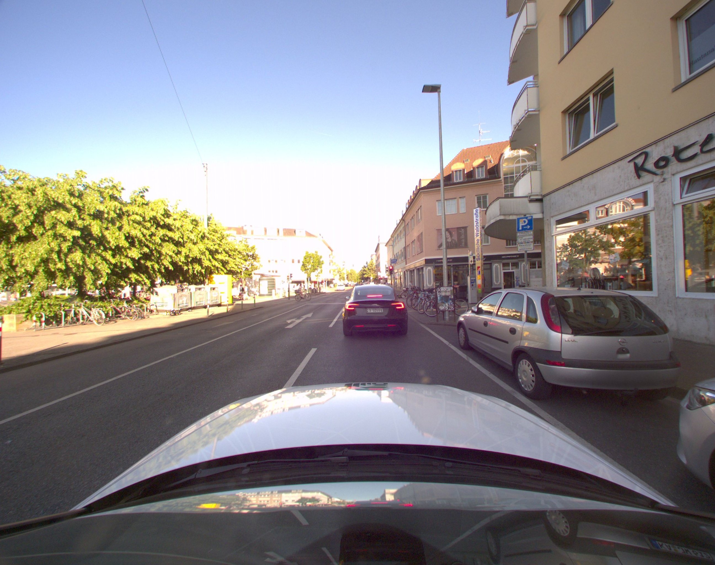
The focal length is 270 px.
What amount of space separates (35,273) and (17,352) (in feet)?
21.3

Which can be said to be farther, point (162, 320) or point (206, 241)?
point (206, 241)

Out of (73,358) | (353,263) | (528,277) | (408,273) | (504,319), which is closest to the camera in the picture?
(504,319)

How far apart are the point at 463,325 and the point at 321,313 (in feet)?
29.9

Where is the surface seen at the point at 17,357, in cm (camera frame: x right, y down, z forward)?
(-852, 187, 661)

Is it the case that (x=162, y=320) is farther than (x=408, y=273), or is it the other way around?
(x=408, y=273)

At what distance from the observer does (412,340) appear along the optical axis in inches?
274

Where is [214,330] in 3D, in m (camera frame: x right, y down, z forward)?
(-5.51, 1.81, 9.97)

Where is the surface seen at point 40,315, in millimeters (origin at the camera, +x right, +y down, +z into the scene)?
(-12669, 1345, 10516)

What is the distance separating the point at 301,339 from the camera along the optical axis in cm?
727

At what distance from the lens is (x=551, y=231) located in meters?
9.39

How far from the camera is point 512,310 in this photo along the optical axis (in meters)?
4.06

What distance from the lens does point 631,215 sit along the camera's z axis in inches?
262

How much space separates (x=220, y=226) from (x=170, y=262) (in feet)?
23.8

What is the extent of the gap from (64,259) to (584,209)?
19.2 m

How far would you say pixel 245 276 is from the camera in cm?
3519

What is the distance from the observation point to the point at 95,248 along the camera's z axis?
12284 millimetres

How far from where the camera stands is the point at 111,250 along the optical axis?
13.2 meters

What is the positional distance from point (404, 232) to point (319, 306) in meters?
27.1

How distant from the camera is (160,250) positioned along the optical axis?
15444mm

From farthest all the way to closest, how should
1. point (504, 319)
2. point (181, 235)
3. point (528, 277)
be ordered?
1. point (528, 277)
2. point (181, 235)
3. point (504, 319)

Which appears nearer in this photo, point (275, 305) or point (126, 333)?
point (126, 333)

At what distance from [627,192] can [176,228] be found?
20.8 m
